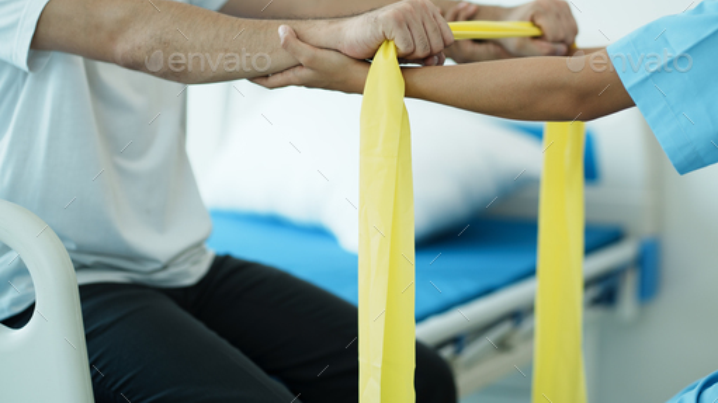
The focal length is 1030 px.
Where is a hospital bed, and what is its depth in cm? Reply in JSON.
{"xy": [457, 282], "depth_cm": 161.8}
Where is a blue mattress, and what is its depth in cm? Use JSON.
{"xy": [433, 260], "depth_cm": 175.6}
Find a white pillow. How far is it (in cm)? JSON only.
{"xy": [326, 149], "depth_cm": 190.7}
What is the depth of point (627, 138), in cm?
202.6
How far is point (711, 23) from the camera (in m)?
1.011
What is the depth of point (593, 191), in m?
2.065
